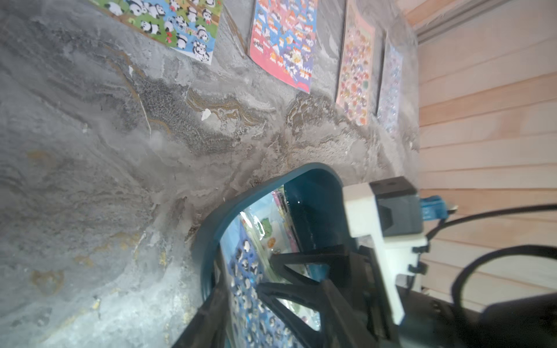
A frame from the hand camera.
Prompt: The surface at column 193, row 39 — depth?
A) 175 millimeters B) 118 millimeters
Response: A

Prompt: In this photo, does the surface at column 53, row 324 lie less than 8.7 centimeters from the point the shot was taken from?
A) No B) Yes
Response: A

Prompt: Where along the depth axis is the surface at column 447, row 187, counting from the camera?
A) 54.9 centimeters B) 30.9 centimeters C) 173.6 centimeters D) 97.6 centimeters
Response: A

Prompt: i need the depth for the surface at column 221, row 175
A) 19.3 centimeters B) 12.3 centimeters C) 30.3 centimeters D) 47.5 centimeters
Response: A

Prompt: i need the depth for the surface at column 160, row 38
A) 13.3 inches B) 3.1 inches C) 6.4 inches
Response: C

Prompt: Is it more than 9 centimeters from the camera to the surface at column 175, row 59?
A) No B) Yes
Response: B

